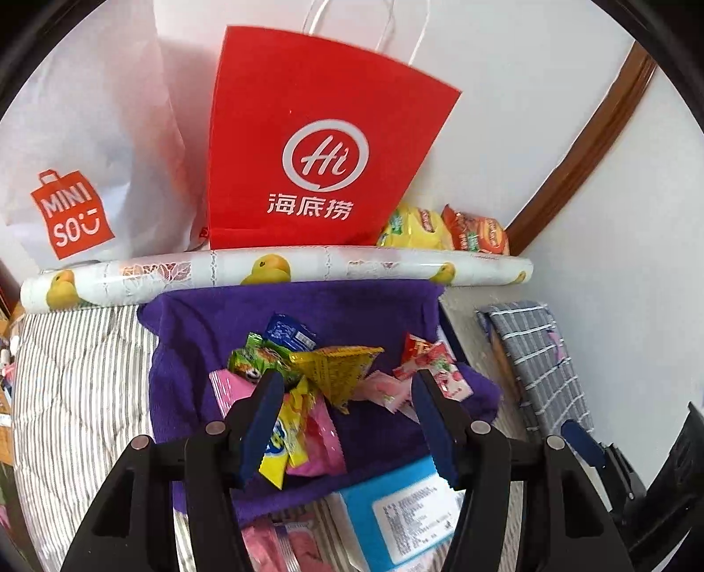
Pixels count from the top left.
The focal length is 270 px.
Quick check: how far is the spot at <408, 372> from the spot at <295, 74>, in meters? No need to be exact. 0.31 metres
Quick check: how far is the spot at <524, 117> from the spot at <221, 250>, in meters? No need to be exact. 0.54 metres
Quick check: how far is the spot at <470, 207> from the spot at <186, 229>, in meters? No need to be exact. 0.53 metres
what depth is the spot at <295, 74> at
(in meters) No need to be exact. 0.17 metres
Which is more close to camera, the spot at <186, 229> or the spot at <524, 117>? the spot at <186, 229>
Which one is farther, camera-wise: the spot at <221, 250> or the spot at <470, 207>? the spot at <470, 207>
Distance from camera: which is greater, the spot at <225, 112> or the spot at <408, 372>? the spot at <408, 372>
